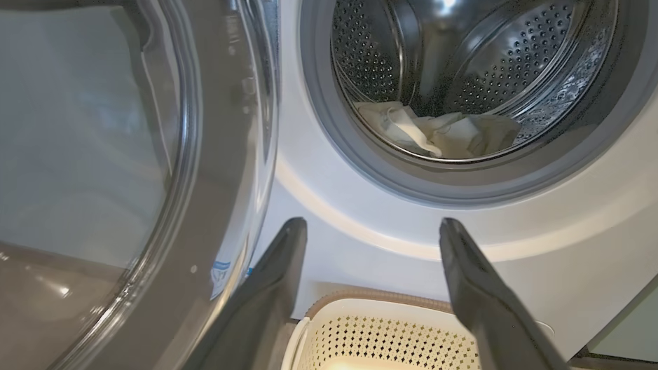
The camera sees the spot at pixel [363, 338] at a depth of 53.4 centimetres.
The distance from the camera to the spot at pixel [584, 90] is 34.0 centimetres.
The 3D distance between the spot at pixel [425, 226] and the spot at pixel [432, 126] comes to 22.4 centimetres.
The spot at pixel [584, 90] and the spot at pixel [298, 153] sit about 32.7 centimetres from each other.
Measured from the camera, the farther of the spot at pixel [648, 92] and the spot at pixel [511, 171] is the spot at pixel [511, 171].
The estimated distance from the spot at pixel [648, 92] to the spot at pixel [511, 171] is 14.9 centimetres.
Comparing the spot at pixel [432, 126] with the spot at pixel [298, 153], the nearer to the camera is the spot at pixel [298, 153].
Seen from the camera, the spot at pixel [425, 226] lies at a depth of 42.8 centimetres.
